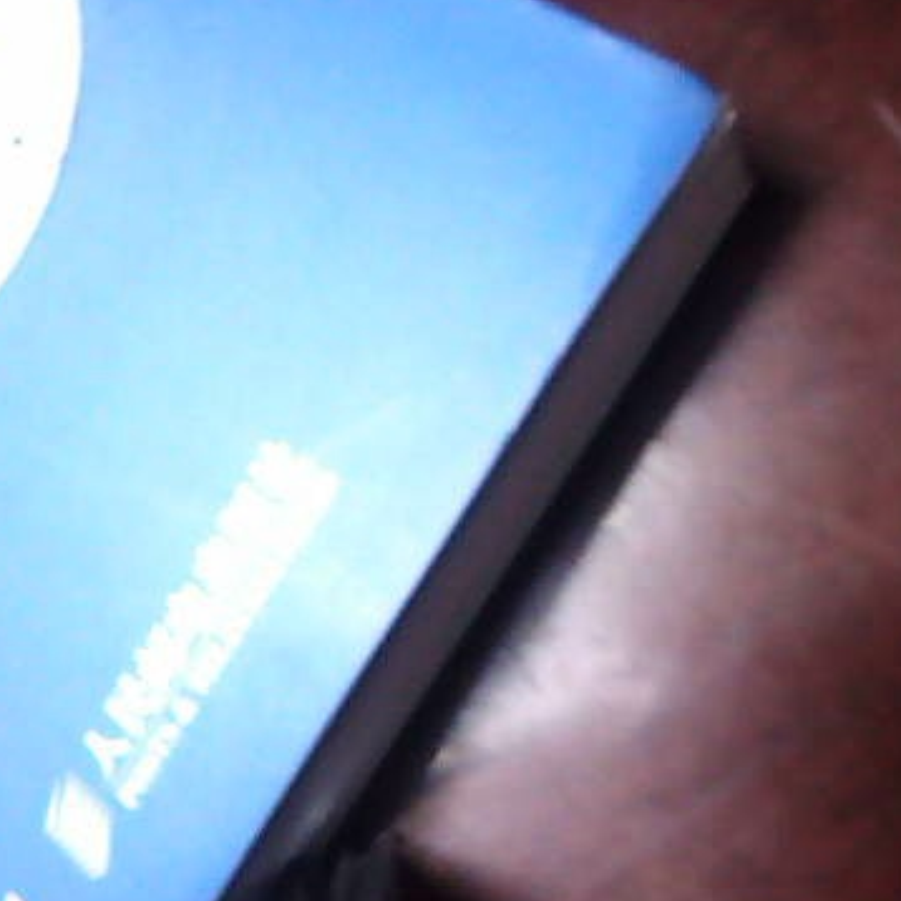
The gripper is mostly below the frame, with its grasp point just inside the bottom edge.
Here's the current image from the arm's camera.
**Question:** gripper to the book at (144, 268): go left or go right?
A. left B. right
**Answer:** A. left

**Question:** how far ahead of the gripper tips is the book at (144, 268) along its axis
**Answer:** 23 millimeters.

